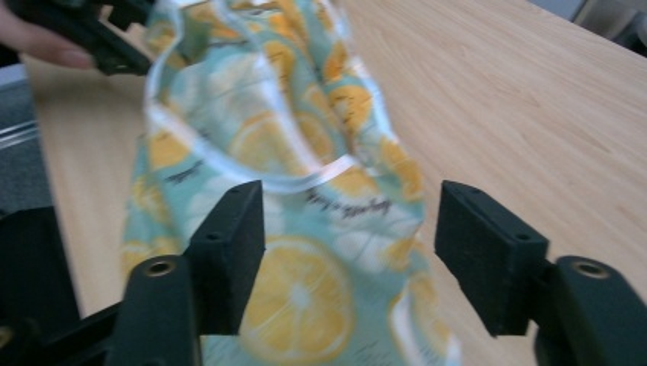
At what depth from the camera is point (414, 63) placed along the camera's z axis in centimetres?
36.2

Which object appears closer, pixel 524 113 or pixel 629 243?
pixel 629 243

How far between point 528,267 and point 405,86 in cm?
29.4

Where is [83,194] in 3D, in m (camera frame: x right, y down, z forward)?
(-0.180, 0.009, 0.247)

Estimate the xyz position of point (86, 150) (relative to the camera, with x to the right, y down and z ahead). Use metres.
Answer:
(-0.196, -0.027, 0.273)

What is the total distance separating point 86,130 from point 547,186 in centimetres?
39.1

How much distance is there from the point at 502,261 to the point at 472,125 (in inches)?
10.38

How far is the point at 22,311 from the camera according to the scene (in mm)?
239

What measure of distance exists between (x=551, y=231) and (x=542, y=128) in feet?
0.375

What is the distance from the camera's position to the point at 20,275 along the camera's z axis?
25.5cm

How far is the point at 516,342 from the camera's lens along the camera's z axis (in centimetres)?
19.5

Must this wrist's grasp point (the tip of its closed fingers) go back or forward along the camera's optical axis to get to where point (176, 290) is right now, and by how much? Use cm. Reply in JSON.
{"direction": "back", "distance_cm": 5.3}

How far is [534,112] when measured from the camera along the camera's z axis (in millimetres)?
321

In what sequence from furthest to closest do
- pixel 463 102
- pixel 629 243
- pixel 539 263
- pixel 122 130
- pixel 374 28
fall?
pixel 374 28, pixel 463 102, pixel 122 130, pixel 629 243, pixel 539 263

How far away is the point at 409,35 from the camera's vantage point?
1.299 ft

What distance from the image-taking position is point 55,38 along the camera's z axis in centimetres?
23.7

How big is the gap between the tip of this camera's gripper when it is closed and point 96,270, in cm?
19.2

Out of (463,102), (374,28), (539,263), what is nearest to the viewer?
(539,263)

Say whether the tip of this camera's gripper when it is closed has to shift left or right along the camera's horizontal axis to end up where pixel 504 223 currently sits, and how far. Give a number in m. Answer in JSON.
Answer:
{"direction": "right", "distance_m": 0.033}

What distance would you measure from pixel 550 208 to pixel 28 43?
402 mm

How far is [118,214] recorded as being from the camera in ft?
0.782

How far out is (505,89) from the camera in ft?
1.119

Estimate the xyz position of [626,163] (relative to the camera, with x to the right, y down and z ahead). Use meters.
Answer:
(0.262, -0.016, 0.285)

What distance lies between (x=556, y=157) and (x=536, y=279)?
0.270m

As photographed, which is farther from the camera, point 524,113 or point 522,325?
point 524,113

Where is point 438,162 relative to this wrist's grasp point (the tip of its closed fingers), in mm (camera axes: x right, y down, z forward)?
(88, -23, 165)
